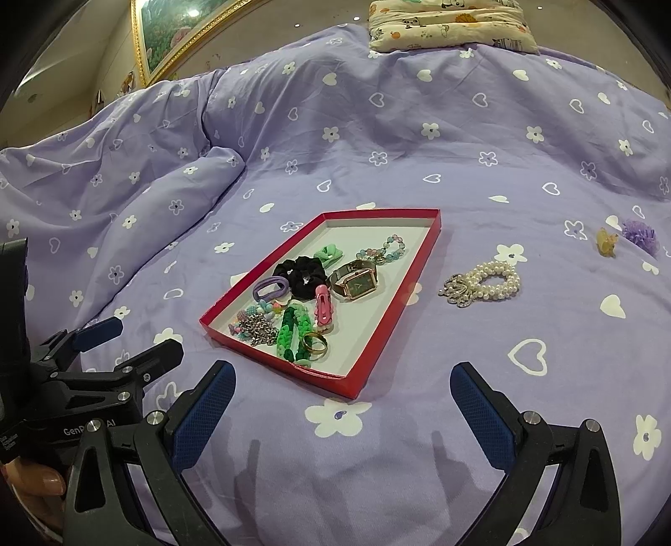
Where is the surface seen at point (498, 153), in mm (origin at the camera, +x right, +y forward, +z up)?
(334, 419, 285)

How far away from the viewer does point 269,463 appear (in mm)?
127

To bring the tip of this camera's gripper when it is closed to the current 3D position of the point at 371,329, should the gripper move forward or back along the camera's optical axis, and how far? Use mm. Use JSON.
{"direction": "forward", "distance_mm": 102}

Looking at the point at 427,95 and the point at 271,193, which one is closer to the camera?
the point at 427,95

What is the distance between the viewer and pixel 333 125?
21.45 inches

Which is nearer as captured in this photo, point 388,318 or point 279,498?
point 279,498

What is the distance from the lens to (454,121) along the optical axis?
44.6 cm

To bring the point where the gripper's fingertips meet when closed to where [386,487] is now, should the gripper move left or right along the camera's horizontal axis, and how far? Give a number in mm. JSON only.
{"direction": "right", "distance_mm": 24}

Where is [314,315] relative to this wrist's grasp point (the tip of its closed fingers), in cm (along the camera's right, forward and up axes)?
(-2.9, 14.4, 0.7)

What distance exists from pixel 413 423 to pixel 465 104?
24.35 inches

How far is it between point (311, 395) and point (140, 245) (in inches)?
24.12

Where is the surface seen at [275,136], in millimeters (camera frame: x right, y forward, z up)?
(-188, 633, 435)

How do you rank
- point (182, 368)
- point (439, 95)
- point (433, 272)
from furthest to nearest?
point (439, 95) > point (433, 272) > point (182, 368)

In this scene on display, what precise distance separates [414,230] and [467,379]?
0.307 meters

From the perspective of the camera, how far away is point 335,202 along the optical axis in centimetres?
50.5

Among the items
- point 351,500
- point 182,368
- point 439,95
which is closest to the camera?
point 351,500

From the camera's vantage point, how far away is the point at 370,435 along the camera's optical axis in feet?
0.447

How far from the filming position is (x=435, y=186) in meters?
0.428

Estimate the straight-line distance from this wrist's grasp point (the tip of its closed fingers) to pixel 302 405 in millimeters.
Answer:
66

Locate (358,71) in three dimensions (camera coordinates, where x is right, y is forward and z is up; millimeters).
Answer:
(41, 454, 515)

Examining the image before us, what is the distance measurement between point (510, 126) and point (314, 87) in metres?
0.480

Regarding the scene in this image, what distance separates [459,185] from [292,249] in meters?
0.317

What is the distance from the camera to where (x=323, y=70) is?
1.564 feet

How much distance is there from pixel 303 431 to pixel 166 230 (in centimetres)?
65.3

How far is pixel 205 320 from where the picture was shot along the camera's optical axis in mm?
282

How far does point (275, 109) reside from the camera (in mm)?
583
